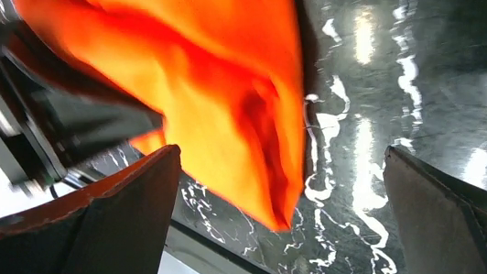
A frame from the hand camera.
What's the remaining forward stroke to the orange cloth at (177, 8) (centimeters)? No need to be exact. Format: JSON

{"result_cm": 7}

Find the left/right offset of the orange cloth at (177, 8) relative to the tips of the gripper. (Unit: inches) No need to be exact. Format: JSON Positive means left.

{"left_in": 2}

